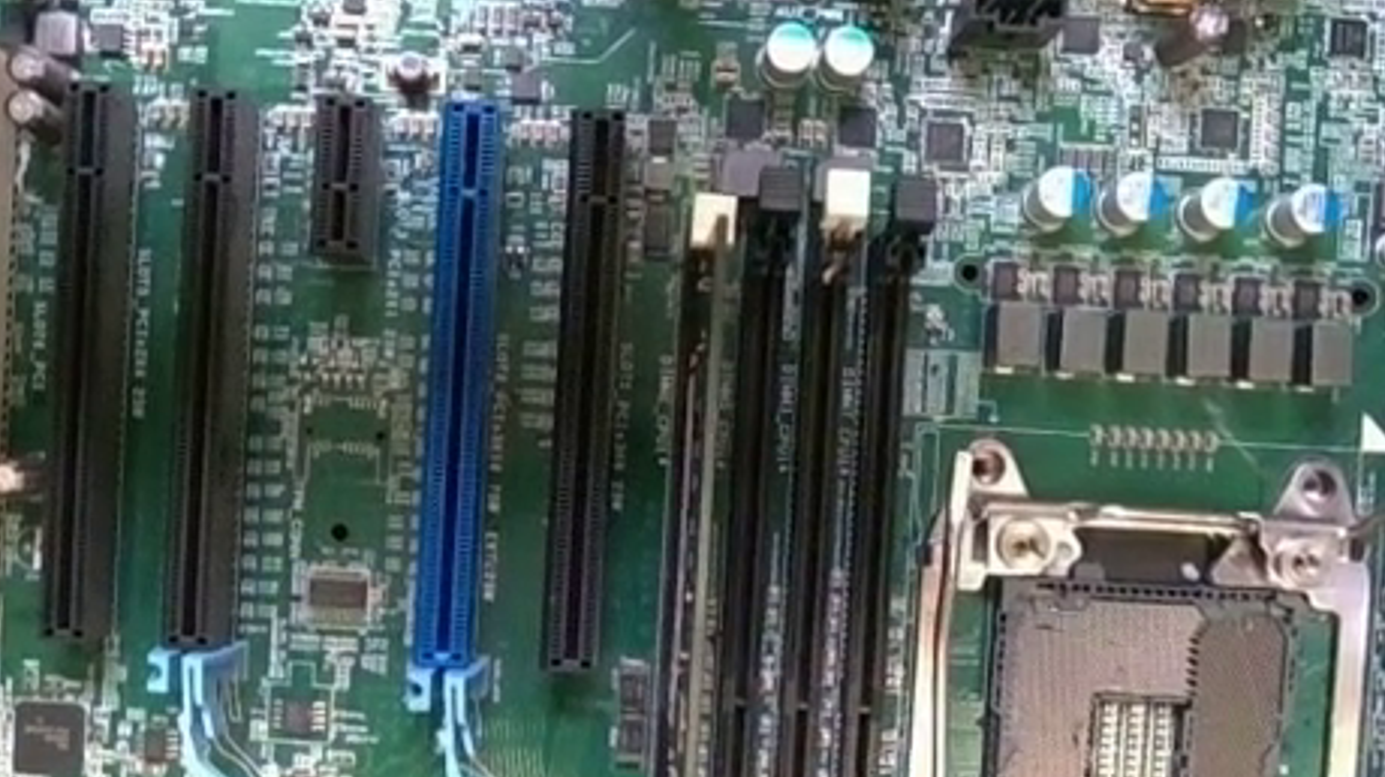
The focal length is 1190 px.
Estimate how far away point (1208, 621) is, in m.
0.197
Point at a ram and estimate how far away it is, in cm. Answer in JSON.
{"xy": [681, 537], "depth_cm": 19.7}
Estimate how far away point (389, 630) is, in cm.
19.9
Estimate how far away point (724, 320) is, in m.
0.195
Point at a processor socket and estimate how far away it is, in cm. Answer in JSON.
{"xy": [1136, 751], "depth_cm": 19.8}
